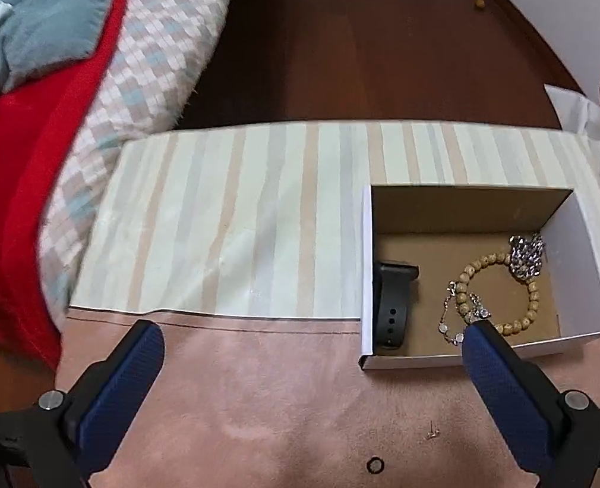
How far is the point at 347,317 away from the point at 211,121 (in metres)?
0.91

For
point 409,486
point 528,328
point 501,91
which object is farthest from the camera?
point 501,91

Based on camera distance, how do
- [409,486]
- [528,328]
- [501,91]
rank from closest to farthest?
[409,486]
[528,328]
[501,91]

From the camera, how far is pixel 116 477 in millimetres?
233

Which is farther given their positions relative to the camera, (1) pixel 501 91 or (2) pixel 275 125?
(1) pixel 501 91

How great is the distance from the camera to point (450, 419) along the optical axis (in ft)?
0.77

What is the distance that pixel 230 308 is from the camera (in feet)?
0.97

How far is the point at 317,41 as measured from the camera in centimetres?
117.3

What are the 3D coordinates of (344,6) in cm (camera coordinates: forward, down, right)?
(128.8, -99.1, 18.1)

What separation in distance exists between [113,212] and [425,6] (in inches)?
59.85

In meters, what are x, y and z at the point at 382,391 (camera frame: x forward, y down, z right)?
(0.253, 0.111, 0.061)

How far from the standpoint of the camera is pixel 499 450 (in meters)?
0.22

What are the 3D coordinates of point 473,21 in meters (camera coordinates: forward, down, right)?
(1.182, -0.910, 0.722)

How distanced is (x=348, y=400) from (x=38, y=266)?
316 mm

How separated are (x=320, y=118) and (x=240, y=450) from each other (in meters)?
0.91

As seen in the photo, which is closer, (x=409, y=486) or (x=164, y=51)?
(x=409, y=486)

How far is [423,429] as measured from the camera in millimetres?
235

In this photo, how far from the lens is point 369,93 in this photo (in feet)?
3.34

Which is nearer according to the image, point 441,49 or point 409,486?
point 409,486

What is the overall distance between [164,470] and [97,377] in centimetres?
22.5

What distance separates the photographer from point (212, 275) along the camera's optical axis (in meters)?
0.31

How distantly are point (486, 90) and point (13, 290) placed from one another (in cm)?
126.1

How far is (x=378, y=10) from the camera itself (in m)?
1.25
